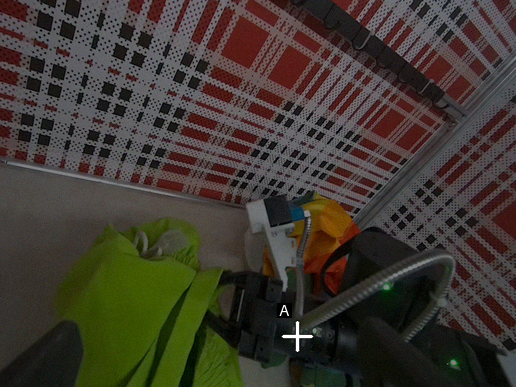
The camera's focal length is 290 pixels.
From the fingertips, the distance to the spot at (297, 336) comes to 0.202 meters.
